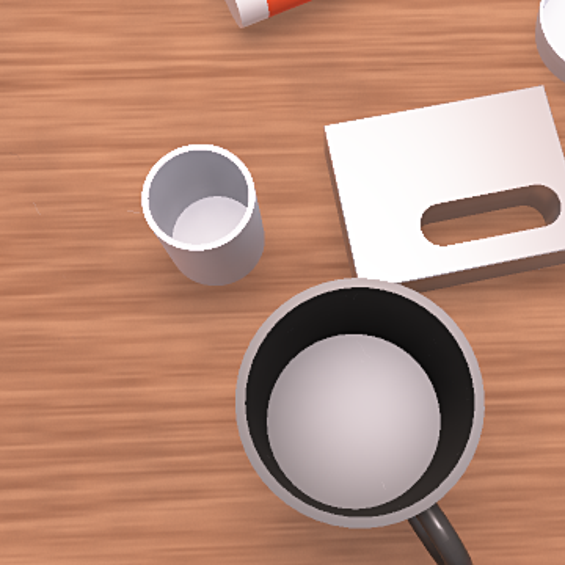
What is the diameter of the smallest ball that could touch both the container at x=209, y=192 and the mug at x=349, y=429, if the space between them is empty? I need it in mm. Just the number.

42

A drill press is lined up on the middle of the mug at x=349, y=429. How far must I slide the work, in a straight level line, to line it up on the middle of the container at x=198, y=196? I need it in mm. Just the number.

113

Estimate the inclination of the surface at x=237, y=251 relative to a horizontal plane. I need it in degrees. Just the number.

90

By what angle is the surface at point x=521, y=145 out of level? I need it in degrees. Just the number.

0

